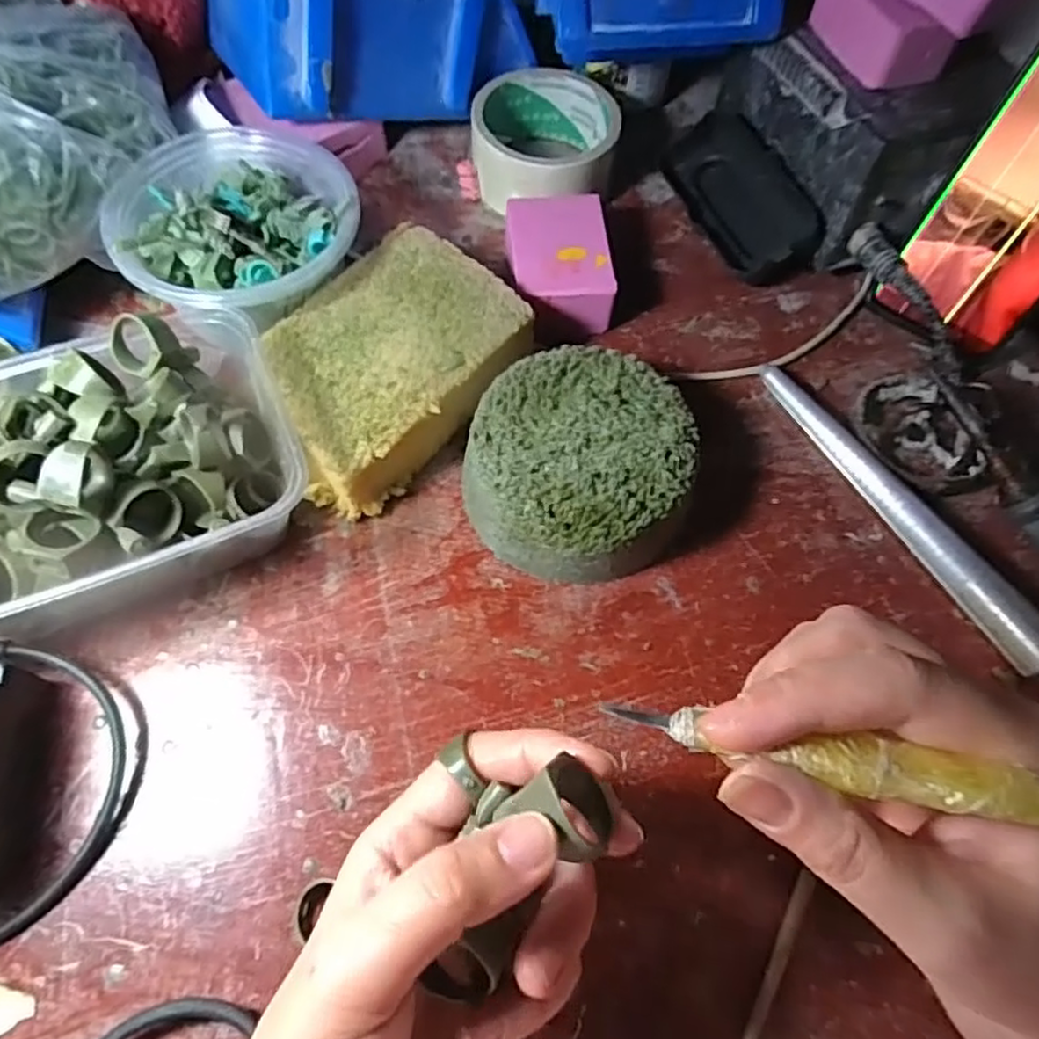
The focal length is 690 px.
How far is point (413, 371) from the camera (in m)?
0.320
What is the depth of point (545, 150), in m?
0.395
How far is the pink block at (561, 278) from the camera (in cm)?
37.8
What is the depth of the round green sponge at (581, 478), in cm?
32.5
